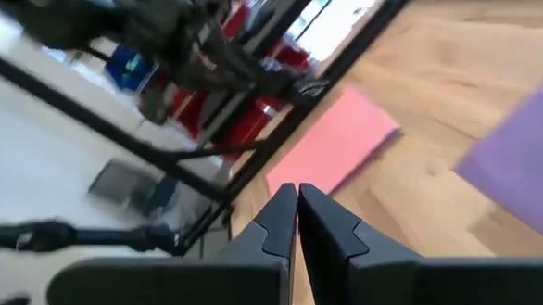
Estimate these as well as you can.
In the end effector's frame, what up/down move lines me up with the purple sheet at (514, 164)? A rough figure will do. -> 8 centimeters down
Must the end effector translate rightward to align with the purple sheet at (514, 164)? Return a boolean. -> True
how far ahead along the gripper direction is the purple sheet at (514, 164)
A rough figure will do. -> 20 centimeters
